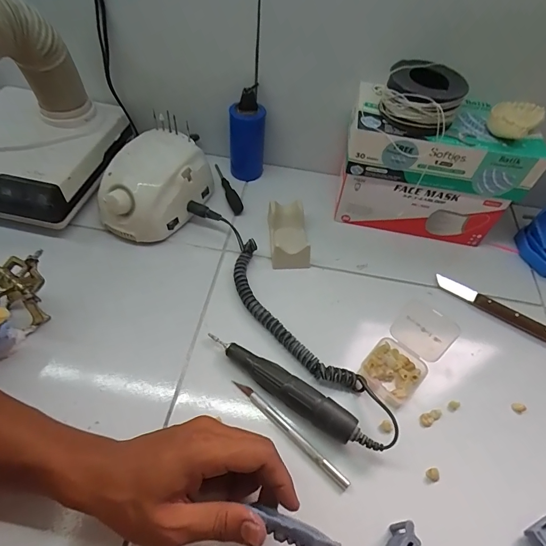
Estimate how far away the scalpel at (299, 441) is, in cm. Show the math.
Edge pixels: (240, 383), (348, 487)
True size ≈ 13.9 cm
Size in pixels = sqrt((348 - 240)^2 + (487 - 383)^2) = 150 px
Focal length ≈ 370 px
Distance from the camera = focal length * true size / size in pixels = 370 * 13.9 / 150 = 34.3 cm
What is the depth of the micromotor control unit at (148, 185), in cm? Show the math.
Edge pixels: (107, 229), (195, 142)
True size ≈ 16.0 cm
Size in pixels = sqrt((195 - 107)^2 + (229 - 142)^2) = 124 px
Distance from the camera = focal length * true size / size in pixels = 370 * 16.0 / 124 = 47.7 cm
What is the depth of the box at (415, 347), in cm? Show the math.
Edge pixels: (439, 311), (375, 392)
True size ≈ 10.5 cm
Size in pixels = sqrt((439 - 375)^2 + (392 - 311)^2) = 103 px
Distance from the camera = focal length * true size / size in pixels = 370 * 10.5 / 103 = 37.7 cm
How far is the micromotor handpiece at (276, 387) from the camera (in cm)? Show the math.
Edge pixels: (208, 334), (355, 432)
True size ≈ 17.1 cm
Size in pixels = sqrt((355 - 208)^2 + (432 - 334)^2) = 177 px
Distance from the camera = focal length * true size / size in pixels = 370 * 17.1 / 177 = 35.7 cm
